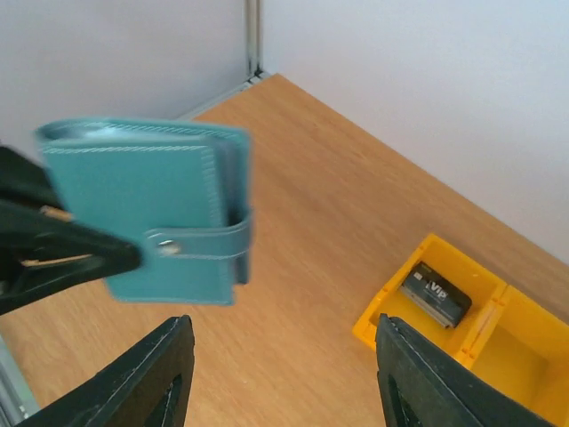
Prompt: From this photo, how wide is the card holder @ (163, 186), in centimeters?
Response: Around 8.1 cm

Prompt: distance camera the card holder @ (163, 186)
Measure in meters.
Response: Around 0.142 m

